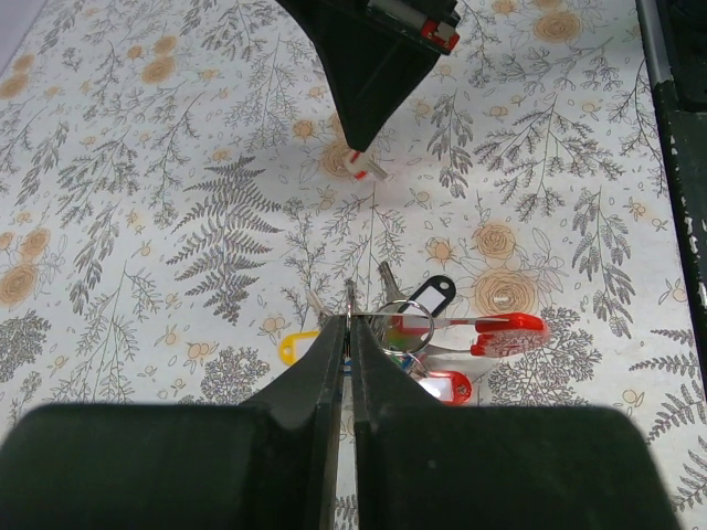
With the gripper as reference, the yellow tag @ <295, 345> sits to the left.
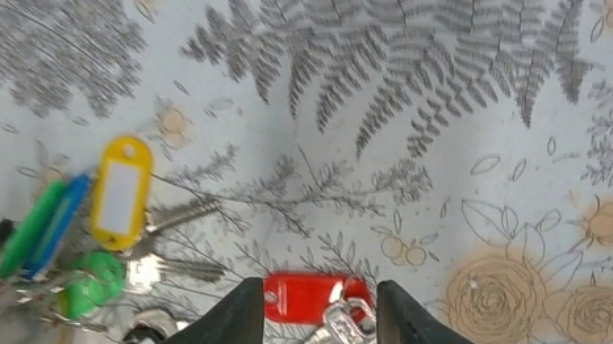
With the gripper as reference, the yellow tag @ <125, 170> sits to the left.
